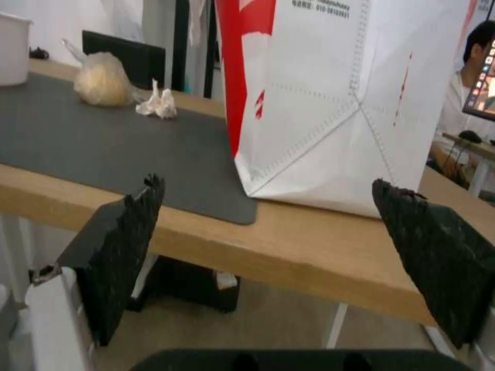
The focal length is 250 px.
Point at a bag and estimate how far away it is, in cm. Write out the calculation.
Pixel: (335, 84)
Edges: (226, 108), (441, 108)
Apparent span = 441 - 226 = 215 px
Physical span ≈ 24.0 cm
Depth = focal length · physical span / apparent span = 250 · 24.0 / 215 = 27.9 cm
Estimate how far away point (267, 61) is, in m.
0.258
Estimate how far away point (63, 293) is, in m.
0.064
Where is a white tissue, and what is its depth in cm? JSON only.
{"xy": [162, 106], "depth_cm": 48.2}
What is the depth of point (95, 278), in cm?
7.2
